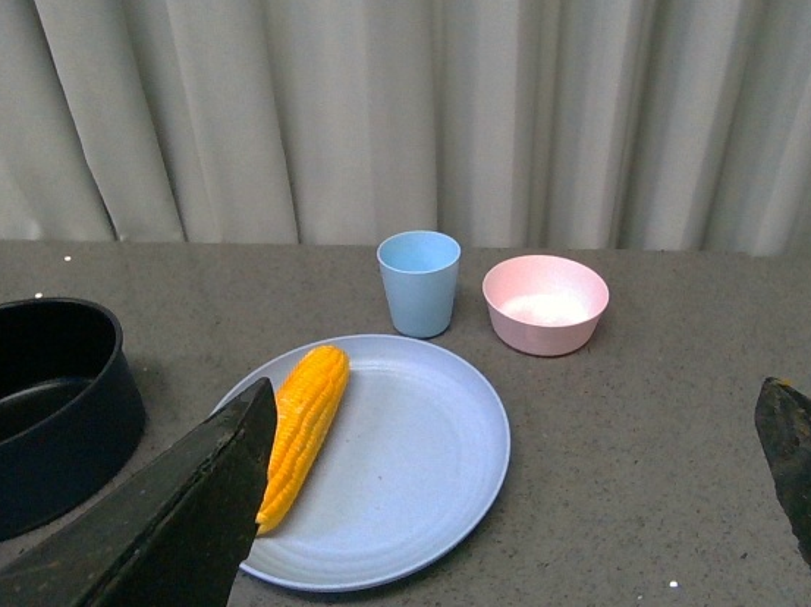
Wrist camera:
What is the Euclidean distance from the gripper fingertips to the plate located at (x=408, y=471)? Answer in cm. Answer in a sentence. I estimate 34.9 cm.
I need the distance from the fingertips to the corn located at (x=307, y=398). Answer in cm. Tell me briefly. Estimated at 35.3 cm.
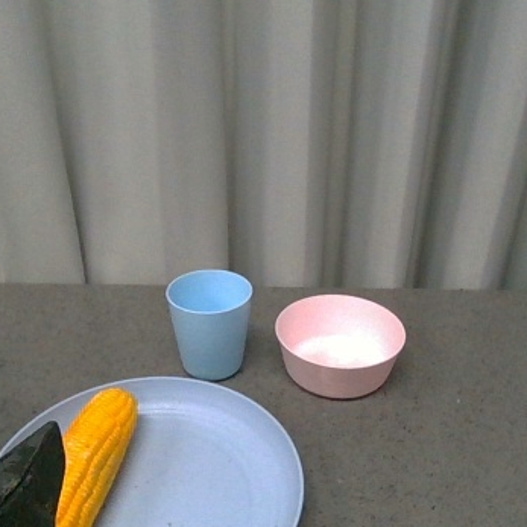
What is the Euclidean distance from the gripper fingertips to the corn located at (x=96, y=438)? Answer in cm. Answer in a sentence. I estimate 35.9 cm.
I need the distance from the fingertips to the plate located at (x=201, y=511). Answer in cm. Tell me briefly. Estimated at 35.4 cm.
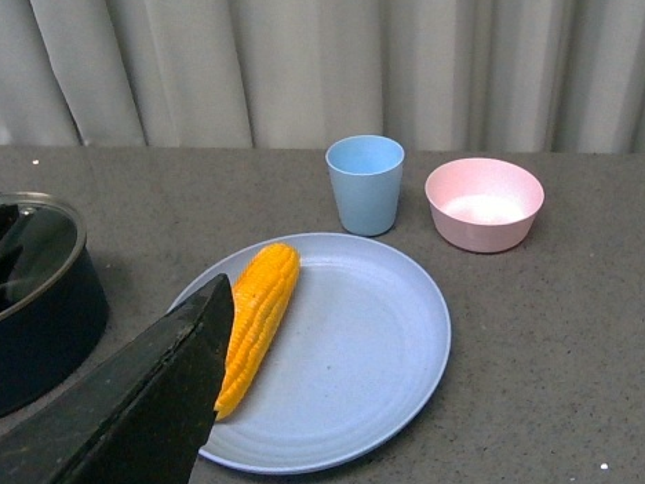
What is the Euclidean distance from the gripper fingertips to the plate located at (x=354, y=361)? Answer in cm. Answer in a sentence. I estimate 34.9 cm.
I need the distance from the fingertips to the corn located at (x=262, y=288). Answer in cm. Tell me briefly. Estimated at 35.7 cm.
